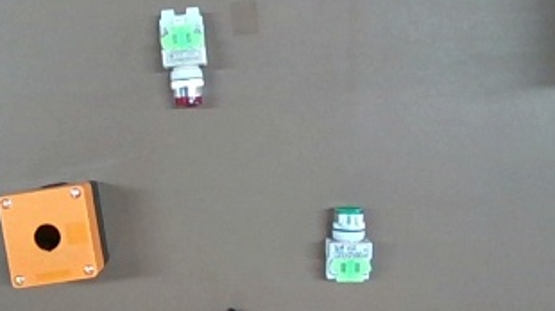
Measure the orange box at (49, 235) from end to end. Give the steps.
Physical span ≈ 7.9 cm
Endpoints: (4, 242), (102, 227)
Span in pixels = √((102 - 4)² + (242 - 227)²) = 99 px
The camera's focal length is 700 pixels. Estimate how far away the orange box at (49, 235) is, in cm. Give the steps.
Depth = focal length × physical span / span in pixels = 700 × 7.9 / 99 = 55.9 cm
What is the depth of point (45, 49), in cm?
61.4
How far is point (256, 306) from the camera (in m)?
0.632
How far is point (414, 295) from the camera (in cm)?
63.2
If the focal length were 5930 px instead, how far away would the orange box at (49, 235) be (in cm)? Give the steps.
Depth = focal length × physical span / span in pixels = 5930 × 7.9 / 99 = 473.2 cm
